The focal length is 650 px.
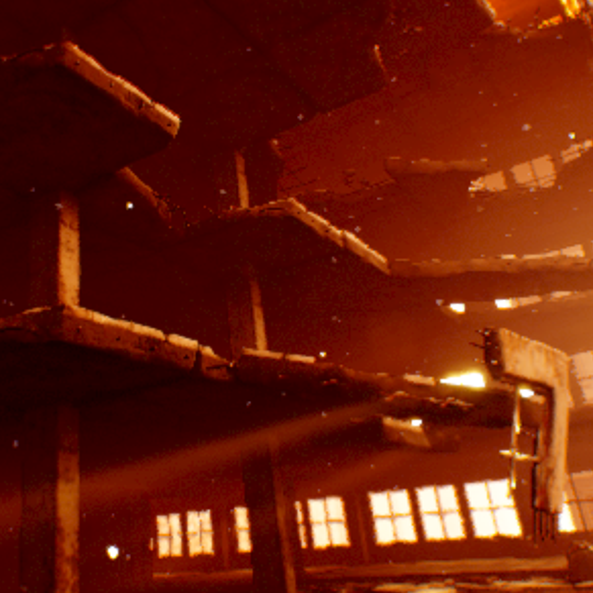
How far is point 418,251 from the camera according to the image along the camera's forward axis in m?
21.2

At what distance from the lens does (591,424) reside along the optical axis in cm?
1527

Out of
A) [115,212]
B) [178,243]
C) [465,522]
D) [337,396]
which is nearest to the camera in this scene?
[337,396]

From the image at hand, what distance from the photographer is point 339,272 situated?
1343cm

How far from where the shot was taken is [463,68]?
16.9 metres

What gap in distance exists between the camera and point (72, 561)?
7.41 metres

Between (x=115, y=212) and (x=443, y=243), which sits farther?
(x=443, y=243)

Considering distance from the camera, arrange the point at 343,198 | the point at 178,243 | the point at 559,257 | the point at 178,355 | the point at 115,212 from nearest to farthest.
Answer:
the point at 178,355 < the point at 115,212 < the point at 178,243 < the point at 559,257 < the point at 343,198

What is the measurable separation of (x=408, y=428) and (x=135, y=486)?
1047cm

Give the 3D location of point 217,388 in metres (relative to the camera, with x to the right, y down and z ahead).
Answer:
(-0.99, 1.07, 7.84)

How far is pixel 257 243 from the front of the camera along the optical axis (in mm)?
11565

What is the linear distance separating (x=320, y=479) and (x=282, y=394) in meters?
12.1

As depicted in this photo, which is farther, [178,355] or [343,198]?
[343,198]

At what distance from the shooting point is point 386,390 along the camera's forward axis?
24.8 ft

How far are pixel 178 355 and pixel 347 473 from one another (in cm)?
1518

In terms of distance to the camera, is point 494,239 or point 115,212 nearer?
point 115,212

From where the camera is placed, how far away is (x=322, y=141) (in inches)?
779

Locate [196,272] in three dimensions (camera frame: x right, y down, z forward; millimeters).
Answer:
(-1959, -496, 12366)

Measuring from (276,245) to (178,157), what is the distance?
148 inches

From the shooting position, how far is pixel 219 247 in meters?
11.5

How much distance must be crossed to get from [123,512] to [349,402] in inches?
495

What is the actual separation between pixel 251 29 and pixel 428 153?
1196cm

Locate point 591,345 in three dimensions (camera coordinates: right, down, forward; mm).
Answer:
(7770, 1201, 19433)
